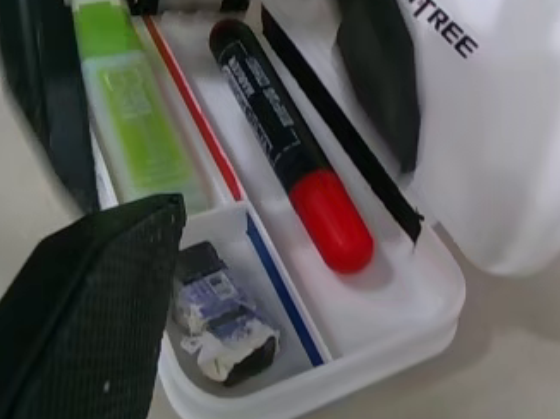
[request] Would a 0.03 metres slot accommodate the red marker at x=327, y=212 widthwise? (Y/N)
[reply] Y
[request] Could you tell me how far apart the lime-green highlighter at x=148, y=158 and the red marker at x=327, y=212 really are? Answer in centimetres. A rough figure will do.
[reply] 6 centimetres
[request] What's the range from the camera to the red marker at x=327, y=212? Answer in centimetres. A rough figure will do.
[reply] 21 centimetres
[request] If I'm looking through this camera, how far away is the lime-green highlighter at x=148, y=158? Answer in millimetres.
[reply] 208 millimetres
